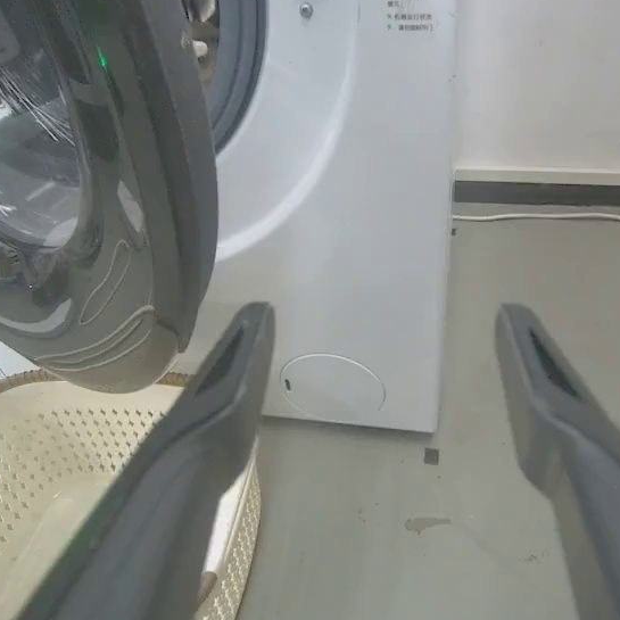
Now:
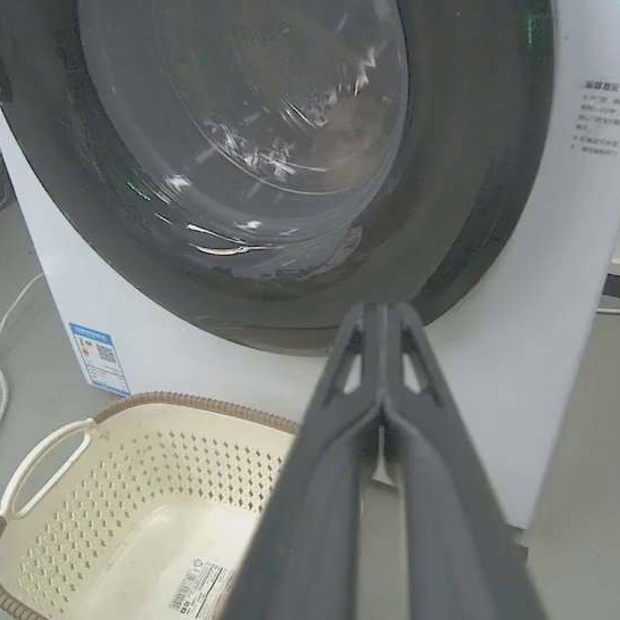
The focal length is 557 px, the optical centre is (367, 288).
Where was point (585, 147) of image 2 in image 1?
[401, 25]
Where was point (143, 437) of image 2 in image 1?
[24, 422]
